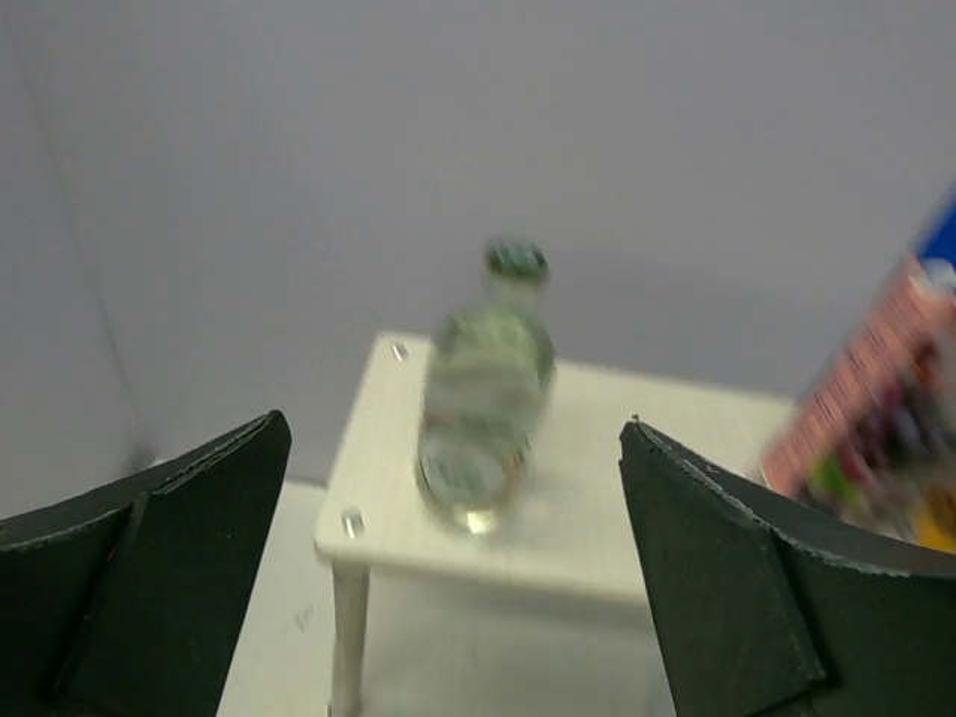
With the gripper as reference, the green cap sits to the right.
